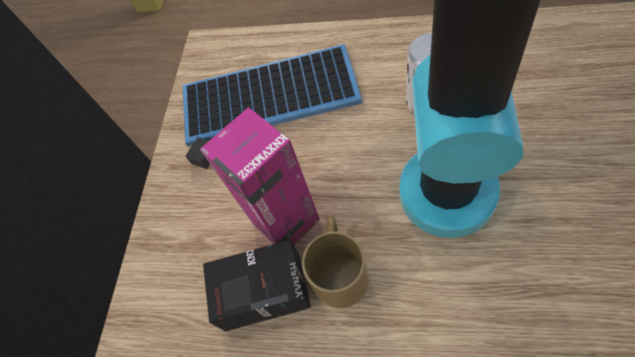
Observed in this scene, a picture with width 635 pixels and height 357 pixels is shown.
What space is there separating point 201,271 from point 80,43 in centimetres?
165.4

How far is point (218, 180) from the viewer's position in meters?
0.721

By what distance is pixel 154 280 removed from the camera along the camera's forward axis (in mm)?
656

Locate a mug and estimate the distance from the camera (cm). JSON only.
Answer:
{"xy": [336, 267], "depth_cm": 62.0}

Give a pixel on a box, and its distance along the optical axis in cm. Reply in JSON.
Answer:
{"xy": [255, 286], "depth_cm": 56.3}

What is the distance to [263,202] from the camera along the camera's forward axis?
0.515m

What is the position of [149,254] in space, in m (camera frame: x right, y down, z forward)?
(-0.251, 0.114, 0.677)

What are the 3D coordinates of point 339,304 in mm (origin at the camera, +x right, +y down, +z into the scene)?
(29, 162, 580)

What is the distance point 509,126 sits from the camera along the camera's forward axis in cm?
42.5

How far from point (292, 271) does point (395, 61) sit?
420 millimetres

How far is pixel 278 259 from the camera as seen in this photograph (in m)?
0.575

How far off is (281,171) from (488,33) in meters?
0.256

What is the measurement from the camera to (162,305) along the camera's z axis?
636 millimetres

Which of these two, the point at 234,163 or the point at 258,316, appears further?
the point at 258,316

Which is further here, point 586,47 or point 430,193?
point 586,47

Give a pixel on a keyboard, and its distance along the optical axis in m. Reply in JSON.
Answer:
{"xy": [271, 92], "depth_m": 0.770}

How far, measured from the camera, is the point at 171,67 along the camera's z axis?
174.8 centimetres

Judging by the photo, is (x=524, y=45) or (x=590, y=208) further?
(x=590, y=208)

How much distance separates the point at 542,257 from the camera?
1.929 ft

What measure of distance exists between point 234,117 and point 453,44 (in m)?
0.469
